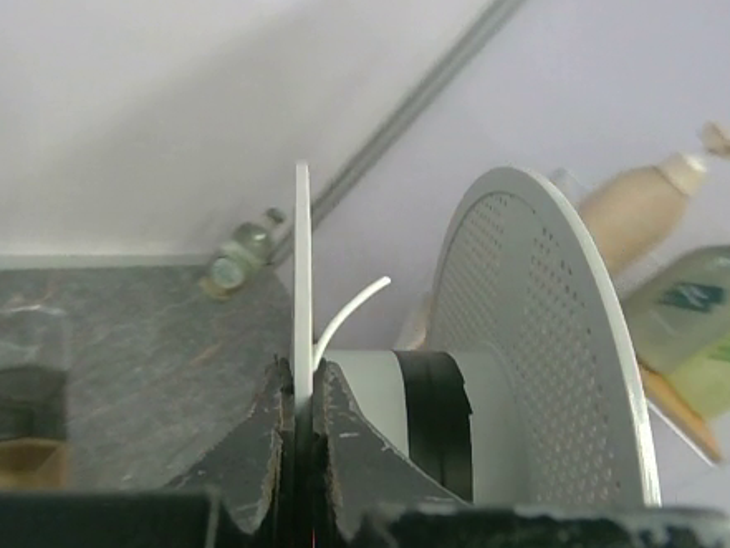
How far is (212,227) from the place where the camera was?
3.299ft

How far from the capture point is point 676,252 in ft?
2.64

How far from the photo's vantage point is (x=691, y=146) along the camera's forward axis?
837 millimetres

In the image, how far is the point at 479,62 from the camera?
985 millimetres

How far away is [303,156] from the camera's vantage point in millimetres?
1001

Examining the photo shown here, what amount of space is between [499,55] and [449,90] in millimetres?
87

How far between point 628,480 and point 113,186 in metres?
0.78

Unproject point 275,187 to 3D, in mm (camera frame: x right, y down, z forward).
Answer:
(-142, -135, 1023)

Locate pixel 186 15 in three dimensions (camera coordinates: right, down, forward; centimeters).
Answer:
(-18.2, -26.3, 65.4)

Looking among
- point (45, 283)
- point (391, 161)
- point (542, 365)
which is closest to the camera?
point (542, 365)

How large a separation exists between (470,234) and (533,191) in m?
0.05

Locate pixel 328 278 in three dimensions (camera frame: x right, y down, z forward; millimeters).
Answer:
(-65, 9, 1134)

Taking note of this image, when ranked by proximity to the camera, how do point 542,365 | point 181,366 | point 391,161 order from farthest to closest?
1. point 391,161
2. point 181,366
3. point 542,365

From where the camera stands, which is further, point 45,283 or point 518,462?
point 45,283

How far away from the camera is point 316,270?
114.4 cm

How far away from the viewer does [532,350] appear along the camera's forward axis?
173 millimetres

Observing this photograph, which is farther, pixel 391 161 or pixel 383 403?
pixel 391 161

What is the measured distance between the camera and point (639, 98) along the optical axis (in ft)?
2.85

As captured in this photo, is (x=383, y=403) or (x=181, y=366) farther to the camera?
(x=181, y=366)

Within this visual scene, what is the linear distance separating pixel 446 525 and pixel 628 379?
0.352ft

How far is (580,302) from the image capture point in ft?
0.48

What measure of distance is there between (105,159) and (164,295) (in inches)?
8.90

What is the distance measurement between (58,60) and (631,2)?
27.70 inches
